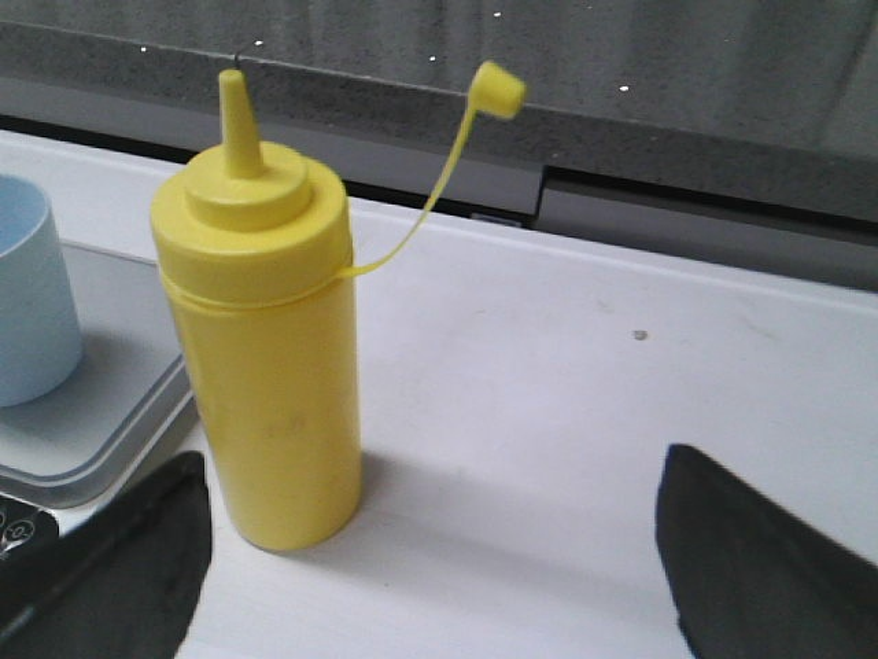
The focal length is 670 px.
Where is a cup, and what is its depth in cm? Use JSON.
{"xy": [41, 337], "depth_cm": 28.9}
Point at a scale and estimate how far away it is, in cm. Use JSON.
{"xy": [74, 442], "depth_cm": 29.5}
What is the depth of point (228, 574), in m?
0.29
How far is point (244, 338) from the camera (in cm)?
20.2
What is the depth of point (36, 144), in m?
0.55
